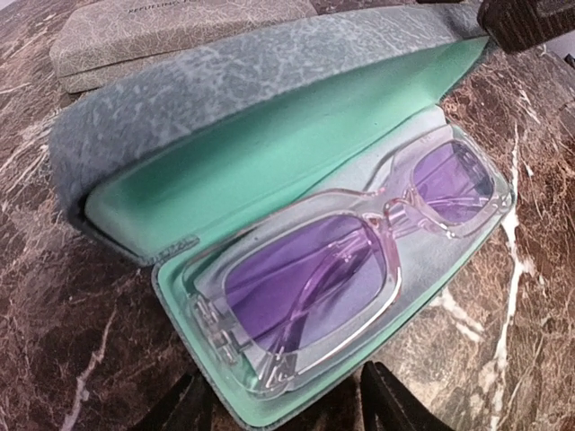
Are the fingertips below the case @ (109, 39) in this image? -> yes
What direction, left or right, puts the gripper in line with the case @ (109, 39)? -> left
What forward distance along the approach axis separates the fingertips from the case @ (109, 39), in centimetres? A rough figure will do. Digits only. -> 9
